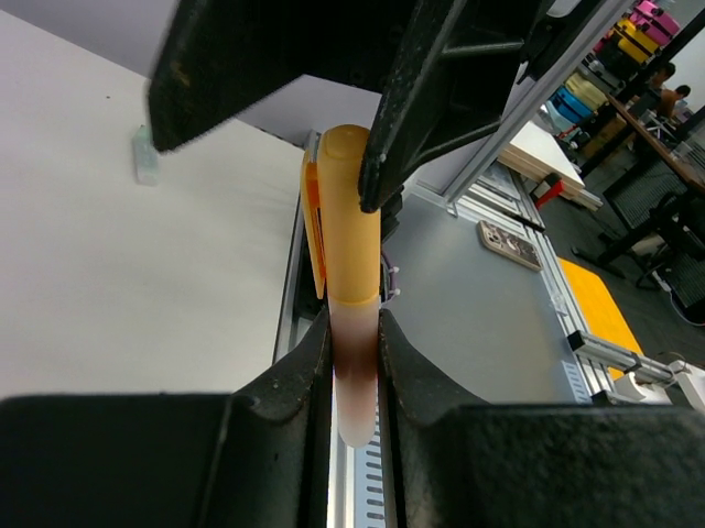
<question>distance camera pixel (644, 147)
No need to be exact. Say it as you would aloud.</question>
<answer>three hundred ninety-three centimetres</answer>
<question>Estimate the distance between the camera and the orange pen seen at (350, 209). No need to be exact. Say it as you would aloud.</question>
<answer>ten centimetres</answer>
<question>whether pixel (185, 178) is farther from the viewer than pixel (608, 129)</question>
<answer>nope</answer>
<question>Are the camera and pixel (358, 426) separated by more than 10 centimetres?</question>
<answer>yep</answer>
